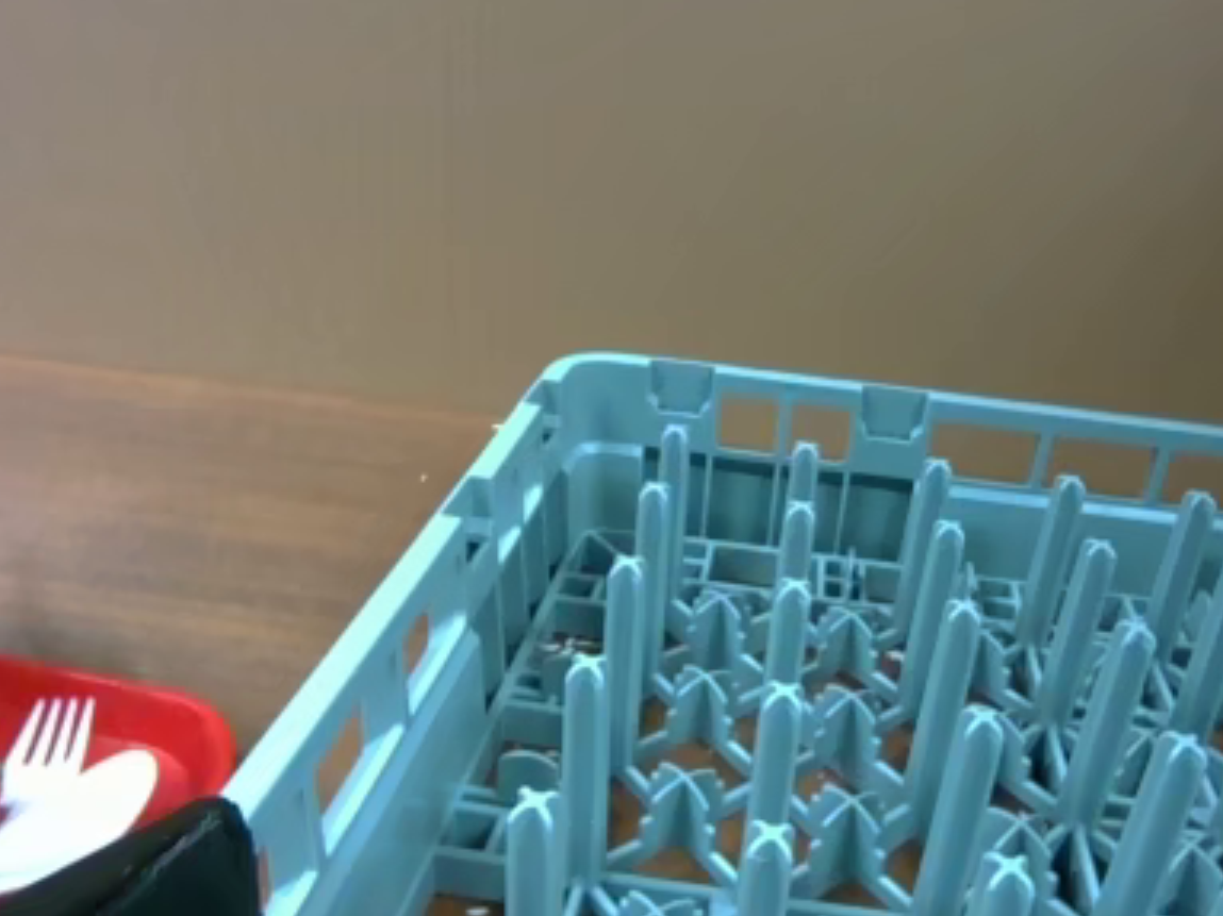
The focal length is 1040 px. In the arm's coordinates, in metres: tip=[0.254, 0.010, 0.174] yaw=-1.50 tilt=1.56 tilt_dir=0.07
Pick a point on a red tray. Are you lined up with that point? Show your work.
Red tray: pixel (145, 716)
Going straight down, the gripper lands: below the picture
Gap right in the picture ≈ -0.192 m
Gap up in the picture ≈ 0.208 m
Picture right, in the arm's axes = (cos(yaw), sin(yaw)) = (cos(-1.50), sin(-1.50)) = (0.071, -0.997)
Picture up, in the arm's axes = (-sin(yaw), cos(yaw)) = (0.997, 0.071)
Move = gap right × picture right + gap up × picture up = -0.192 × (0.071, -0.997) + 0.208 × (0.997, 0.071) = (0.194, 0.206) m
Goal = tip + move = (0.254, 0.010) + (0.194, 0.206) = (0.448, 0.216) m
Distance to move = √(0.194² + 0.206²) = 0.283 m
Lined up (within 0.02 m)? 0.283 ≥ 0.02, so no
